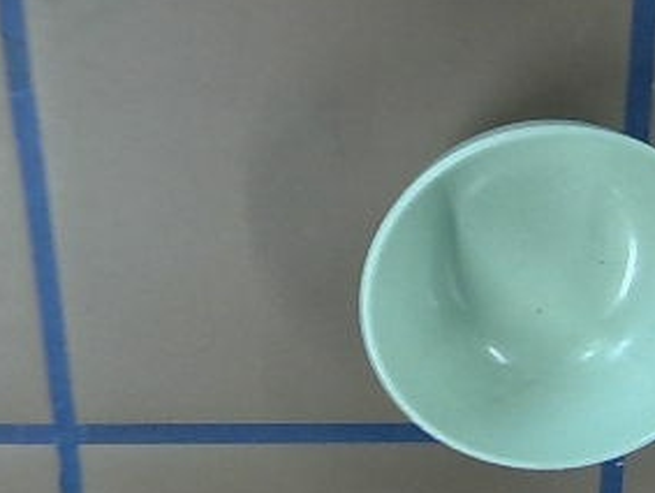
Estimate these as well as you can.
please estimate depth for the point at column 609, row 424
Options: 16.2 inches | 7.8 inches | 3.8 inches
16.2 inches

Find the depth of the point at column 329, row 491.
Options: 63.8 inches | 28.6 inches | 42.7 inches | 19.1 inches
19.1 inches

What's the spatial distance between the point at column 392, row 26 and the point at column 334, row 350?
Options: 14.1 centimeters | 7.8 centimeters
14.1 centimeters

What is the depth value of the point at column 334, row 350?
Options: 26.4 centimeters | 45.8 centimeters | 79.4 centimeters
45.8 centimeters

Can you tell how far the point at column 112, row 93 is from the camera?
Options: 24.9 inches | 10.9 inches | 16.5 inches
16.5 inches

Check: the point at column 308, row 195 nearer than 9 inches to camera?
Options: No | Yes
No

